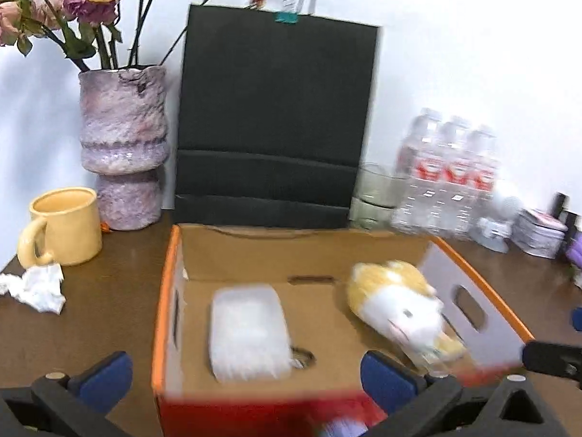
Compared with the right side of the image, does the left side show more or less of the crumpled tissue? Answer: More
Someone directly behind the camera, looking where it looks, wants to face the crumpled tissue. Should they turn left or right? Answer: Left
